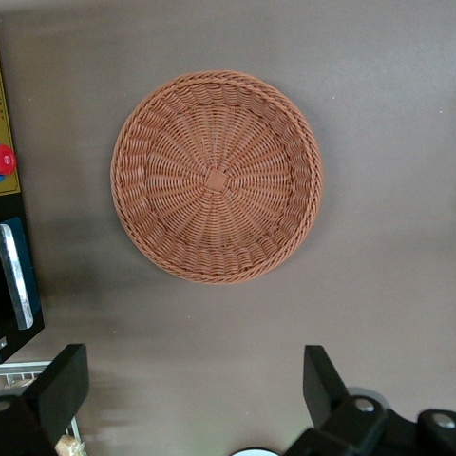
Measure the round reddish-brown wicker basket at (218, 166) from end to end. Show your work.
Real size: about 28.8 cm
Edge pixels: (216, 71), (216, 282)
Apparent size = 282 - 71 = 211 px
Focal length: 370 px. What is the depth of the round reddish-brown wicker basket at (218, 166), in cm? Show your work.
Depth = focal length * real size / apparent size = 370 * 28.8 / 211 = 50.5 cm
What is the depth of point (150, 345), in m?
0.644
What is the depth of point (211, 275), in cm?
54.5
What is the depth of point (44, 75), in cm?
53.9
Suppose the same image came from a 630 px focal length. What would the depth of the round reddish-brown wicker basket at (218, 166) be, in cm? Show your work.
Depth = focal length * real size / apparent size = 630 * 28.8 / 211 = 86.0 cm
